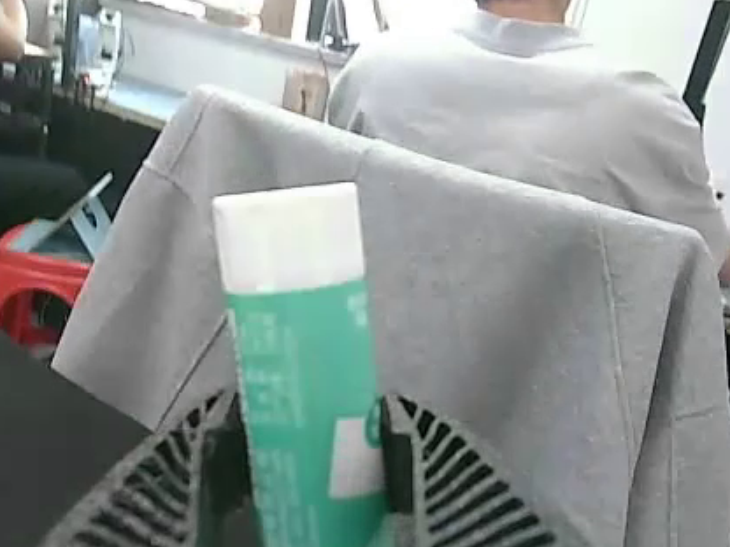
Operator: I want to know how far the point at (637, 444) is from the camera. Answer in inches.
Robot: Approx. 19.8 inches.
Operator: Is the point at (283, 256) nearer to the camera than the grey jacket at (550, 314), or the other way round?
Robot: The point at (283, 256).
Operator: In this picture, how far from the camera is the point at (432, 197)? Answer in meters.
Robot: Approx. 0.527 meters.
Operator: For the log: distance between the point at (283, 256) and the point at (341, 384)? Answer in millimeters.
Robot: Approx. 21 millimeters.
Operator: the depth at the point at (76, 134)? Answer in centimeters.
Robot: Approx. 206.6 centimeters.
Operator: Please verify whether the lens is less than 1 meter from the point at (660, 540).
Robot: Yes.
